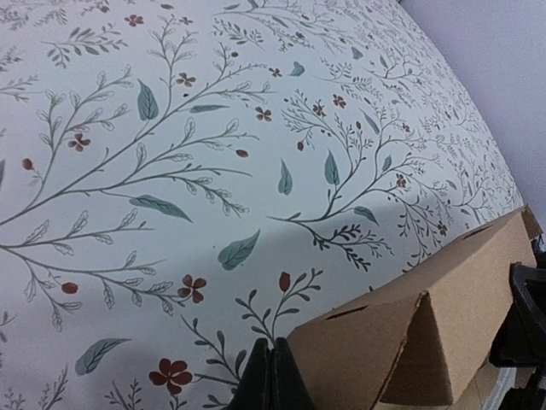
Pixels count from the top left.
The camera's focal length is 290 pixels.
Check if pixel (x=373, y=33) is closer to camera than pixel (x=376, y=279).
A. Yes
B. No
B
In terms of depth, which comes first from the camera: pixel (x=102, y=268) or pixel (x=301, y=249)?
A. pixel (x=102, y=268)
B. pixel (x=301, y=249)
A
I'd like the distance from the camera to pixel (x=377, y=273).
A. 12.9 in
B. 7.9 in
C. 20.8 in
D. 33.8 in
B
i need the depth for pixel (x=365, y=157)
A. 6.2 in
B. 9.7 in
B
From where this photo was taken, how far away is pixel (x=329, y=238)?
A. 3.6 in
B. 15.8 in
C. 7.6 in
C
